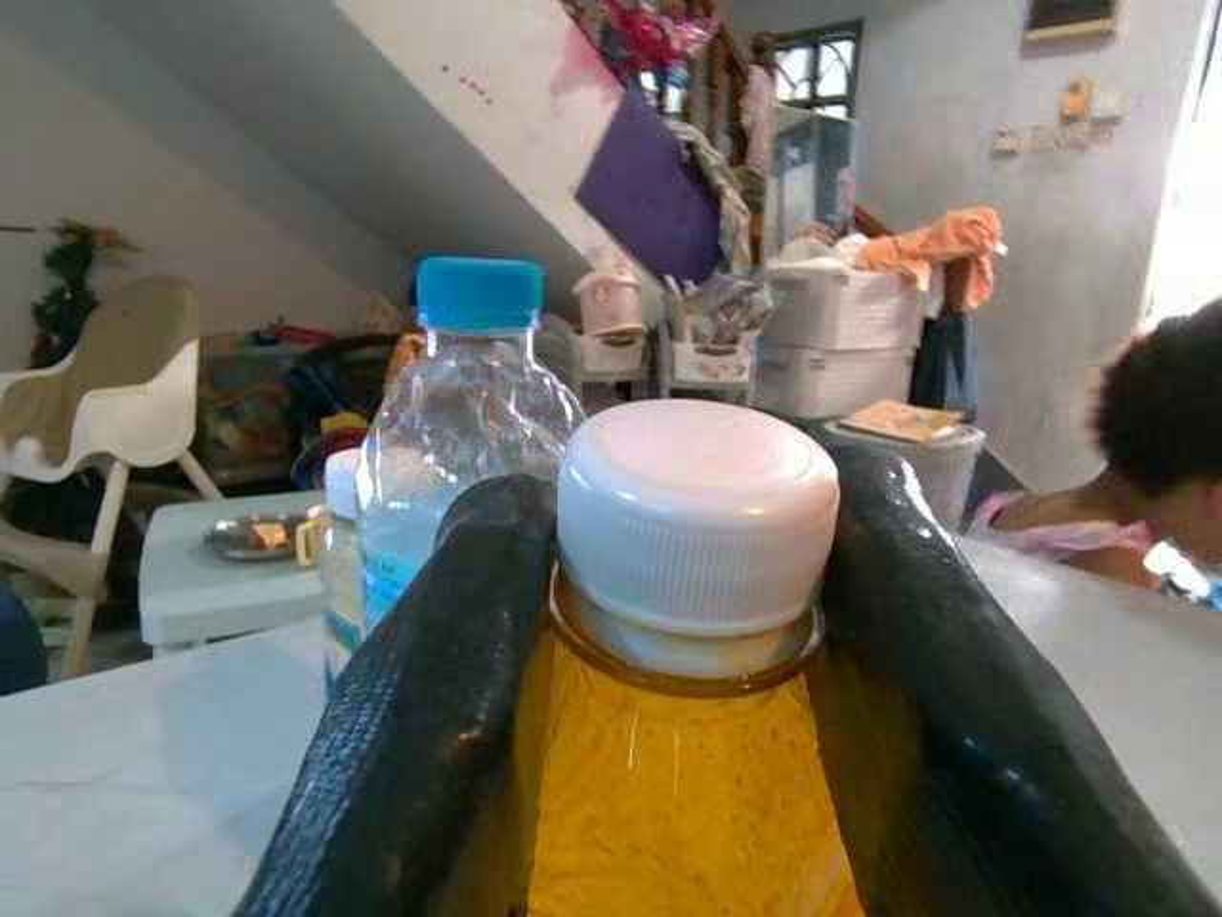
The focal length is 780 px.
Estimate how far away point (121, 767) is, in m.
0.317
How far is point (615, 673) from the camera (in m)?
0.075
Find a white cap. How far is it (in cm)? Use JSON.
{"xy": [699, 509], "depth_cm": 6.7}
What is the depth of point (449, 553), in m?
0.075
